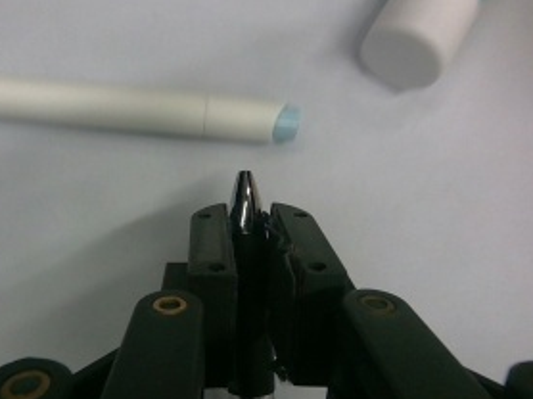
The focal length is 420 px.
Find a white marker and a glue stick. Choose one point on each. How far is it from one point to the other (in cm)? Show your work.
White marker: at (45, 102), depth ≈ 12.4 cm
Glue stick: at (418, 39), depth ≈ 11.5 cm
Difference across the image ≈ 10.9 cm
Depth difference = 12.4 - 11.5 = 0.9 cm
Straight-line distance = sqrt(difference across the image^2 + depth difference^2) = sqrt(10.9^2 + 0.9^2) = 10.9 cm
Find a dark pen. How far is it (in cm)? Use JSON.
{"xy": [248, 284], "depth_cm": 9.7}
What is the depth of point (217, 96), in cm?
12.6
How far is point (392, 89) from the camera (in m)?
0.139
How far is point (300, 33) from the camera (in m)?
0.141
